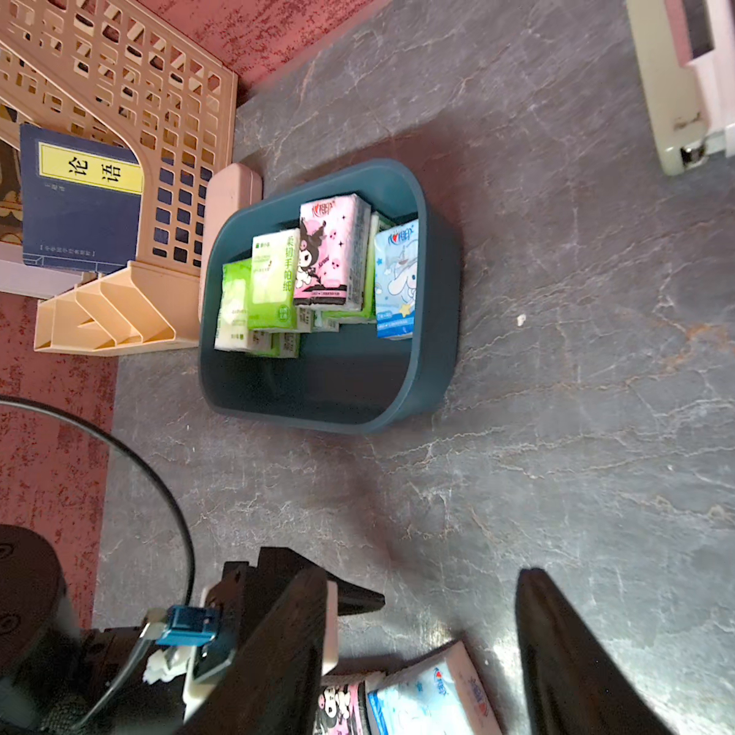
From where this photo was taken, how far away is the dark teal storage box at pixel (x=432, y=357)?
=> 24.8 centimetres from the camera.
Sighting down the gripper, is the dark teal storage box at pixel (x=432, y=357) within 1 centimetre of that line? True or false?
=> false
